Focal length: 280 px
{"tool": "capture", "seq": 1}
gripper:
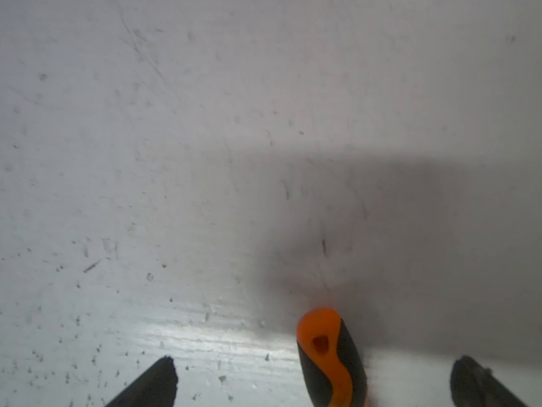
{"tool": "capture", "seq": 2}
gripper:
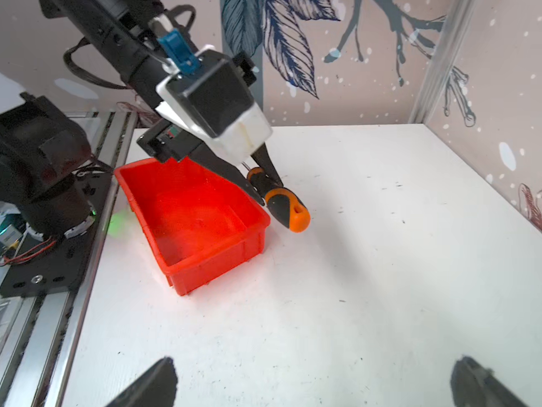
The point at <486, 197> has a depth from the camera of 50.6 centimetres.
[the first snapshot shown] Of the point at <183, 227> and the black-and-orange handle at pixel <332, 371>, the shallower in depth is the black-and-orange handle at pixel <332, 371>.
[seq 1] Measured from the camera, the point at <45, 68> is 16.8 centimetres away.
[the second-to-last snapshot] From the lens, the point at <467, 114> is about 11.6 centimetres away.
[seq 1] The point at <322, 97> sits 13.2 centimetres from the camera.
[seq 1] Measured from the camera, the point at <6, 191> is 17.3 centimetres away.
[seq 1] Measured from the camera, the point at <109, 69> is 15.9 centimetres away.
